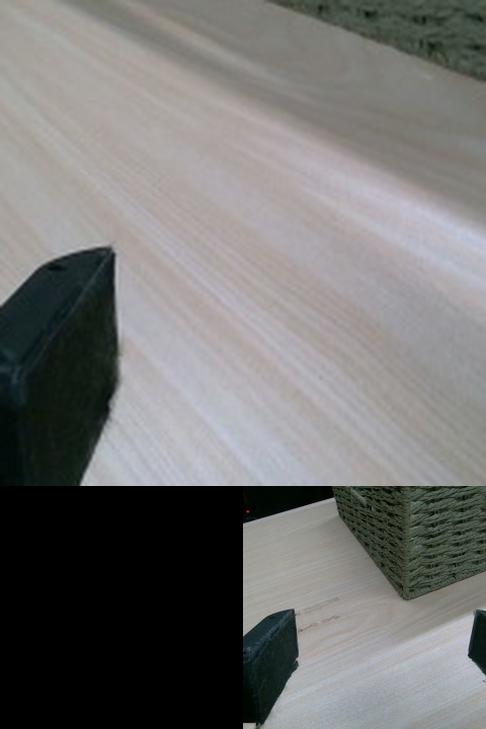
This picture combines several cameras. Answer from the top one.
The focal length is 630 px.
**Question:** how far away is the point at (401, 484) from the camera in this shot
In inches, please.
**Answer:** 6.5

**Question:** Give me the range from the camera to the point at (27, 369). In inches, please.
**Answer:** 2.7

**Question:** Under 2 in from the camera, the point at (78, 289)? (yes/no)
**Answer:** no

